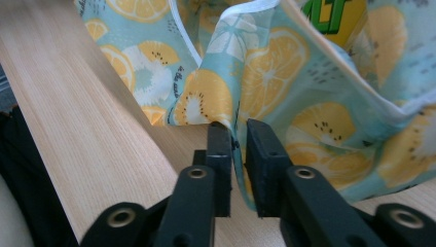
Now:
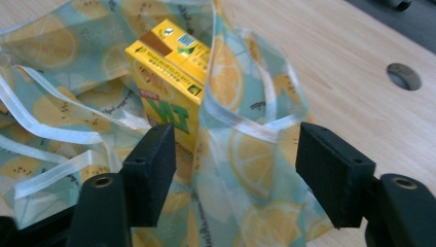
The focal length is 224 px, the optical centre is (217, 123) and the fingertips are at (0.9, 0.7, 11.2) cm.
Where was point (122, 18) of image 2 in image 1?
out of view
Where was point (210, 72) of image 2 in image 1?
out of view
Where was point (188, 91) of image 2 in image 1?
out of view
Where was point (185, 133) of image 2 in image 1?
[330, 34]
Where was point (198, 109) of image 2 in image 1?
out of view
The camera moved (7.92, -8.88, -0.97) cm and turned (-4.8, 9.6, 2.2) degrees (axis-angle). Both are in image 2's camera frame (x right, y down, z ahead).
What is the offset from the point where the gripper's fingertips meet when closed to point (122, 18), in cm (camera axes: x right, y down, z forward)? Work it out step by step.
In image 1: out of view, so can't triangulate
Depth by eye ≈ 17.4 cm
Right of the camera = (x - centre x) · depth / focal length = (122 - 217) · 17.4 / 224 = -7.4 cm
Down from the camera = (y - centre y) · depth / focal length = (18 - 123) · 17.4 / 224 = -8.2 cm
Offset = (right, down, depth) - fingertips = (-7.4, -8.2, 17.4) - (0.9, 0.7, 11.2) = (-8.3, -8.9, 6.2) cm
If I closed now, would that point be between the fingertips? no
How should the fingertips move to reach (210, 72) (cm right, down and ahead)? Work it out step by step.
In image 1: out of view, so can't triangulate
Depth by eye ≈ 13.6 cm
Right of the camera = (x - centre x) · depth / focal length = (210 - 217) · 13.6 / 224 = -0.4 cm
Down from the camera = (y - centre y) · depth / focal length = (72 - 123) · 13.6 / 224 = -3.1 cm
Offset = (right, down, depth) - fingertips = (-0.4, -3.1, 13.6) - (0.9, 0.7, 11.2) = (-1.3, -3.8, 2.4) cm
If I closed now, would that point be between the fingertips? no
